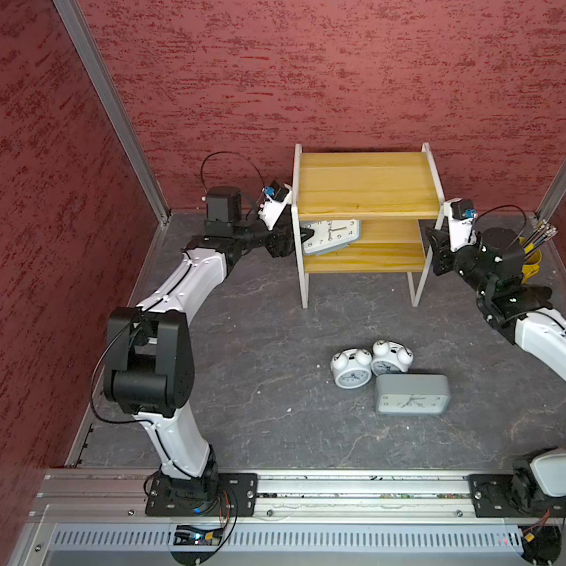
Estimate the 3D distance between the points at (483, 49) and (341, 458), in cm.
92.2
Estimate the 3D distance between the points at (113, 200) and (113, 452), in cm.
58.0
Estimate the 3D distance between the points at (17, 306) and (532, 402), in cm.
103.8
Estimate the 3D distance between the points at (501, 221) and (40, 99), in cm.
118.4
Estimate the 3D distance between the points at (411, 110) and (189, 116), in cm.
56.3
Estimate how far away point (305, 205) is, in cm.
78.4
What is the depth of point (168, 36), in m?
0.862
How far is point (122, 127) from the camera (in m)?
1.014
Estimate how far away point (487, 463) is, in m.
0.799
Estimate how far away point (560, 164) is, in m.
1.128
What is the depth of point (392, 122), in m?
1.021
